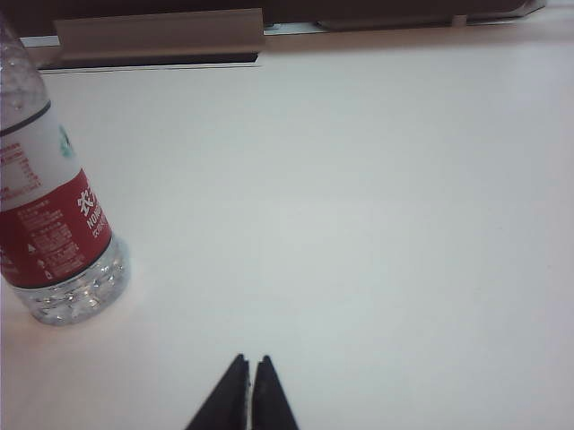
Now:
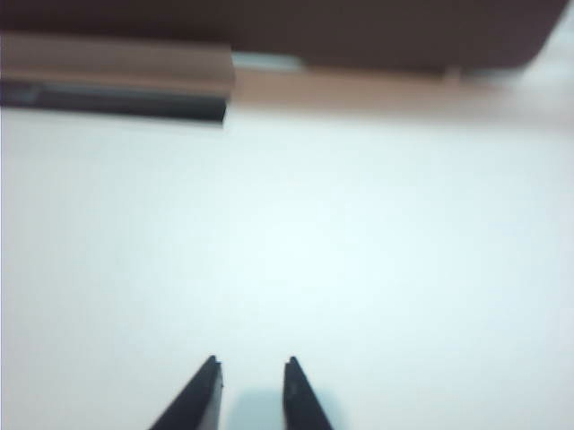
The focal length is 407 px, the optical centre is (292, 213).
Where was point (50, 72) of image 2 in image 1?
[110, 49]
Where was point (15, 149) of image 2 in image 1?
[77, 86]
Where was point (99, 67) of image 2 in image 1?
[150, 39]
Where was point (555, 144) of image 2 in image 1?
[563, 46]
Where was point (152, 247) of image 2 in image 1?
[191, 121]
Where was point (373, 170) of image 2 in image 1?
[392, 71]
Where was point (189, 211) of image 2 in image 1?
[224, 102]
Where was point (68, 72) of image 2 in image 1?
[125, 47]
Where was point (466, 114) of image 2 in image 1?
[476, 39]
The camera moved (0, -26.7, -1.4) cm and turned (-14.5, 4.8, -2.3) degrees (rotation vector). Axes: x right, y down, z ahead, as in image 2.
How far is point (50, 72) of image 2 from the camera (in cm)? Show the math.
Same point in image 1: (110, 49)
Lens distortion: small
Without the rotation = (110, 49) rotated by (14.5, -4.8, 2.3) degrees = (44, -110)
Shift in y = -110 − 72 = -182 px
Pixels from centre = -110 − 213 = -323 px
Depth = (focal length × move down − pixels from centre × move ahead) ÷ shift = (407 × (-26.7) − (-323) × (-1.4)) ÷ (-182) = (-10866.9 − 452.2) ÷ (-182) = -11319.1 ÷ (-182) = 62.2 cm
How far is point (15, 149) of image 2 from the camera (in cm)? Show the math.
Same point in image 1: (77, 86)
Lens distortion: small
Without the rotation = (77, 86) rotated by (14.5, -4.8, 2.3) degrees = (7, -62)
Shift in y = -62 − 149 = -211 px
Pixels from centre = -62 − 213 = -275 px
Depth = (focal length × move down − pixels from centre × move ahead) ÷ shift = (407 × (-26.7) − (-275) × (-1.4)) ÷ (-211) = (-10866.9 − 385) ÷ (-211) = -11251.9 ÷ (-211) = 53.3 cm
